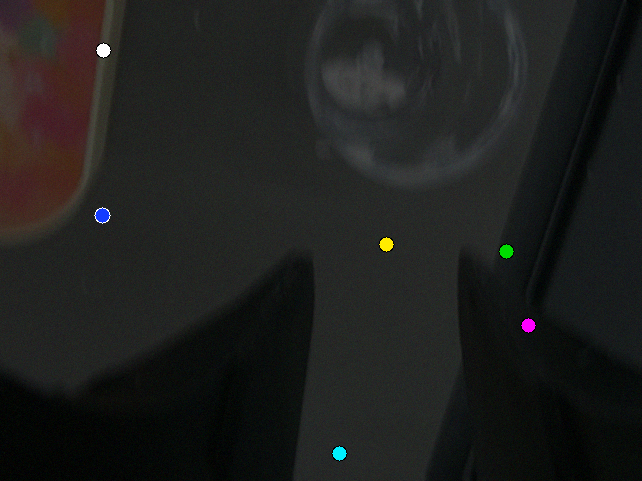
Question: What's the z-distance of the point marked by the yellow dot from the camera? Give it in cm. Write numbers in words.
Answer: thirty-five centimetres

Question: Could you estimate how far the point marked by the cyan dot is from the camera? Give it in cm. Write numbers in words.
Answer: forty centimetres

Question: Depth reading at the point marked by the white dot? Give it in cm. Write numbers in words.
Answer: twenty-six centimetres

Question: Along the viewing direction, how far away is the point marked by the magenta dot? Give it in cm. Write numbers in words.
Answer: ten centimetres

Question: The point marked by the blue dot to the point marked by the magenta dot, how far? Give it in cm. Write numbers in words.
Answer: twenty-seven centimetres

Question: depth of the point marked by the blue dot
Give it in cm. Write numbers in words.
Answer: thirty-two centimetres

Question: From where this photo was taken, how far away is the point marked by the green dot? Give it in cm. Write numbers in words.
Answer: thirty-seven centimetres

